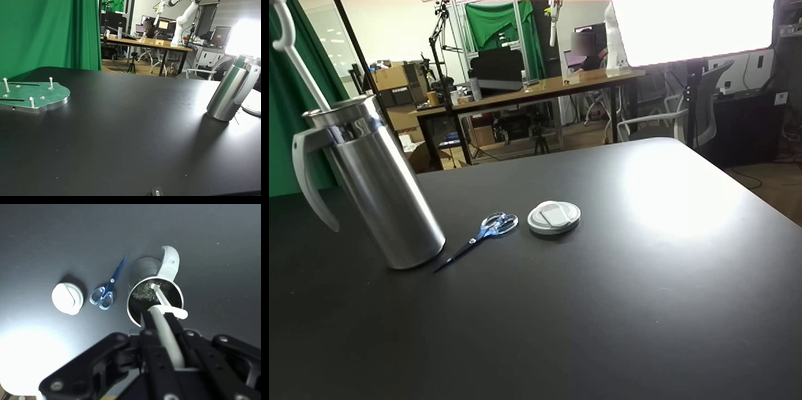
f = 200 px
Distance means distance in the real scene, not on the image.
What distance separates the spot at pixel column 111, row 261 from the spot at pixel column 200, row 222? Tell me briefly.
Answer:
Just about 23.0 centimeters.
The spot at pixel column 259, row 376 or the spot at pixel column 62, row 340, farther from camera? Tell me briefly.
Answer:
That's the spot at pixel column 62, row 340.
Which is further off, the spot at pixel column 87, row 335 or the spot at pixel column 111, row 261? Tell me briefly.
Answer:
That would be the spot at pixel column 87, row 335.
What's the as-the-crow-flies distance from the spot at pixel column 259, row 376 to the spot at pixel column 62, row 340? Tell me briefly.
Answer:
Looks like 58.7 centimeters.
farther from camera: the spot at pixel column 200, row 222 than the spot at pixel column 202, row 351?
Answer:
yes
